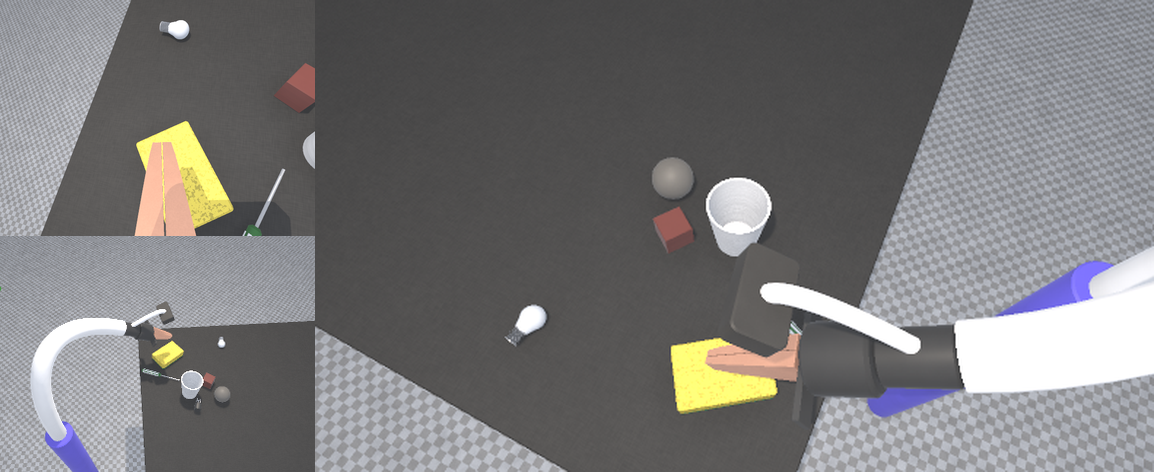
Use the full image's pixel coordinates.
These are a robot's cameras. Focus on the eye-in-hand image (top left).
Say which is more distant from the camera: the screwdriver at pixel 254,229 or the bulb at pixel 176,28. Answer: the bulb
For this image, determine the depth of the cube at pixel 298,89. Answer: 21.9 cm
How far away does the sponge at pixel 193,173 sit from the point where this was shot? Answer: 20.4 cm
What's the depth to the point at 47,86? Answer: 155.0 cm
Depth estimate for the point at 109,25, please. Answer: 172.1 cm
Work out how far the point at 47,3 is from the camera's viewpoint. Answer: 199.1 cm
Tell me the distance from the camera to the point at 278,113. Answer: 25.0 cm
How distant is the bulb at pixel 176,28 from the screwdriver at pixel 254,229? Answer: 29.5 cm
